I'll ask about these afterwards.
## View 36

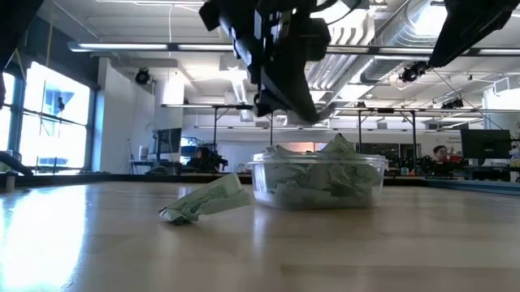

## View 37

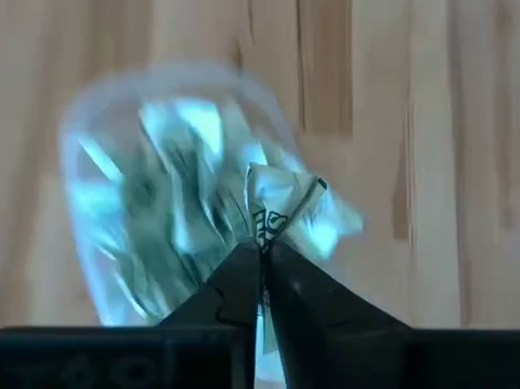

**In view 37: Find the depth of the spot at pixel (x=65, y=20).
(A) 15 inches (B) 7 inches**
B

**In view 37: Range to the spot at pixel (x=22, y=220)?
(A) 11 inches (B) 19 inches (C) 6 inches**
C

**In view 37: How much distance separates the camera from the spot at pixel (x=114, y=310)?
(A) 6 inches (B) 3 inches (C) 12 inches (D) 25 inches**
A

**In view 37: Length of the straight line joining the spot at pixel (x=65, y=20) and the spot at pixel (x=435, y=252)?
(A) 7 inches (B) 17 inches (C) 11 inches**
C

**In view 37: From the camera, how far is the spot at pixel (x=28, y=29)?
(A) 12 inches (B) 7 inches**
B

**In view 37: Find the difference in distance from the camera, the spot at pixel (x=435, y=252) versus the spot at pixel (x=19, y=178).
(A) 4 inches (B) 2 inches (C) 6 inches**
A

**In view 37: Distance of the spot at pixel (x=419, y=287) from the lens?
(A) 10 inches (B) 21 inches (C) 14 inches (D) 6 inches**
A

